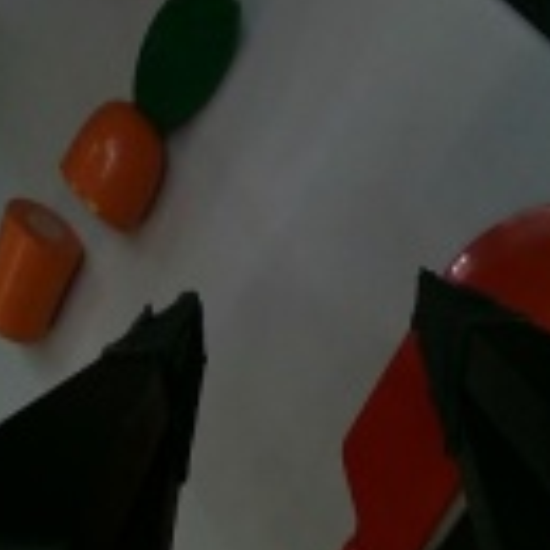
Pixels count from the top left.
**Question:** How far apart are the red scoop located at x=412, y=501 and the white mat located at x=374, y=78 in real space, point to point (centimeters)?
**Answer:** roughly 11.6 cm

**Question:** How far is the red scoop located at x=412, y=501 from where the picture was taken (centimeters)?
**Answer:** Roughly 23.3 cm.

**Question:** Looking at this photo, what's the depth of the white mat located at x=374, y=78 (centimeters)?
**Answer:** I'd say 24.9 cm.

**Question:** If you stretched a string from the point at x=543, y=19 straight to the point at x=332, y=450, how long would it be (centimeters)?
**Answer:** I'd say 13.9 cm.

